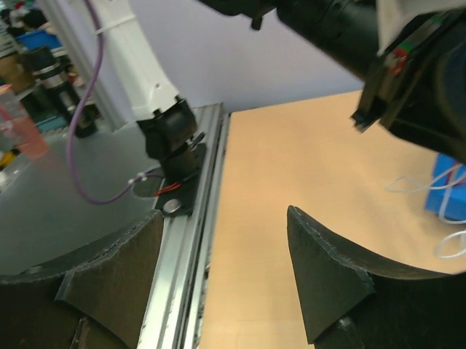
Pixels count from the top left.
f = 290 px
Q: Estimate how far the larger blue two-part bin at [455, 212] sits to the left or right of the gripper tips.
A. left 25.9cm B. right 25.9cm
A: B. right 25.9cm
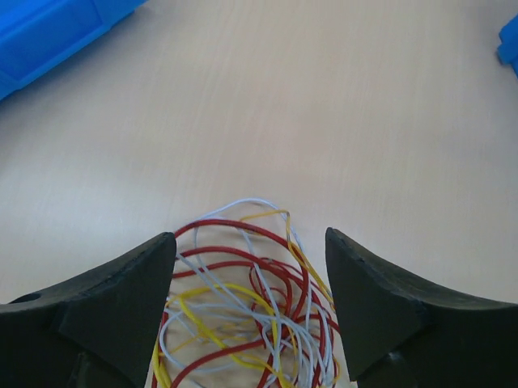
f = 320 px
Q: Estimate how far the larger blue two-part bin at [42, 31] sits to the left or right of the gripper tips.
A. right 12.1cm B. left 12.1cm
A: B. left 12.1cm
